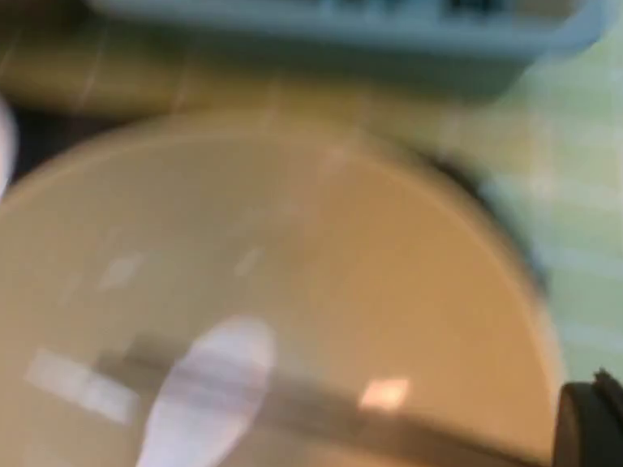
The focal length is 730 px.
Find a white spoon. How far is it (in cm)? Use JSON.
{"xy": [192, 431], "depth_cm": 31.7}
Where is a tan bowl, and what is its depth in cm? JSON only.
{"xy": [207, 219], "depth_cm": 29.7}
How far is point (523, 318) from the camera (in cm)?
26.0
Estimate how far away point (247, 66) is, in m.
0.396
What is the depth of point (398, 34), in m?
0.301
